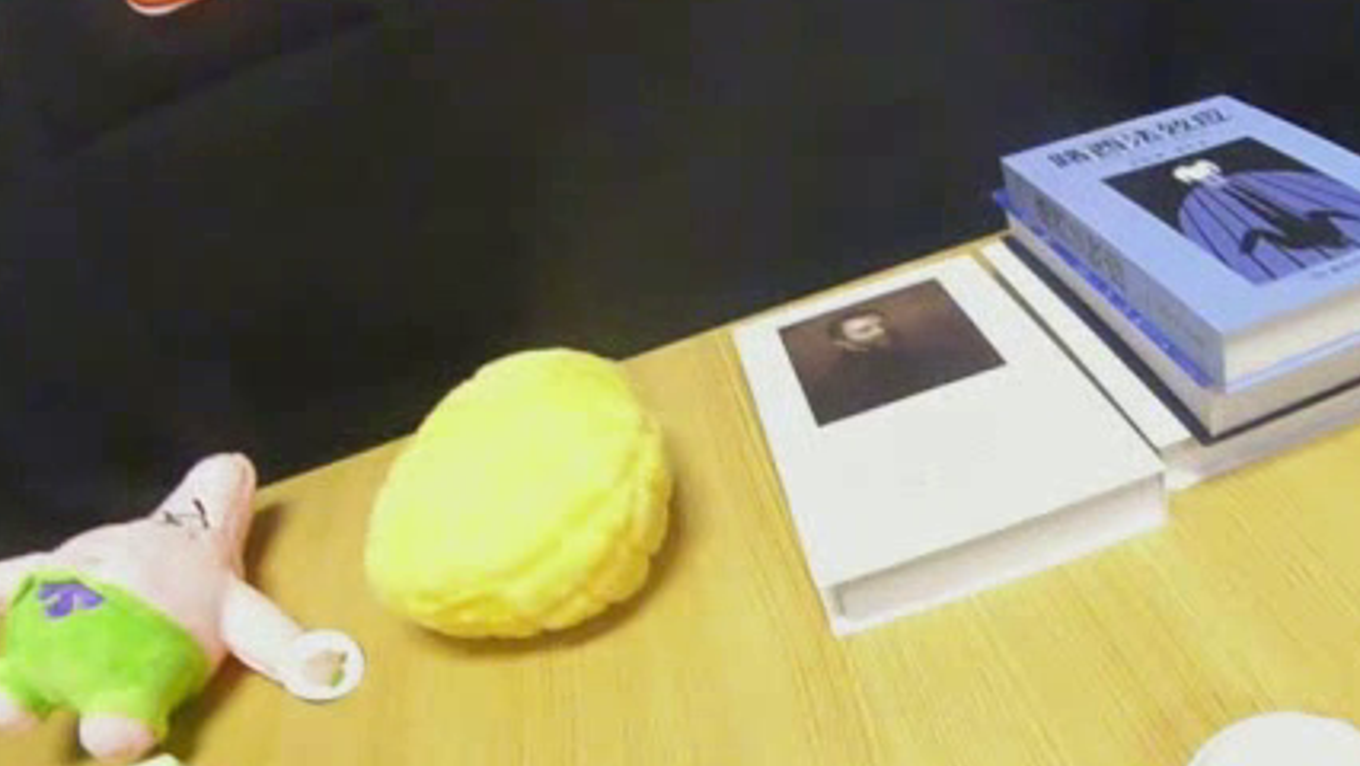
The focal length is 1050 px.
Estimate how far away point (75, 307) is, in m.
0.763
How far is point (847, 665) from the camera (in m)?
0.425
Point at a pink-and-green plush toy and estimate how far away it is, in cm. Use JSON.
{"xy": [129, 604], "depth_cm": 48.1}
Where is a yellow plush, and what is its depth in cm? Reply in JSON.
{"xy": [525, 502], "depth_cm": 44.5}
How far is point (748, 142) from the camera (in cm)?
76.2
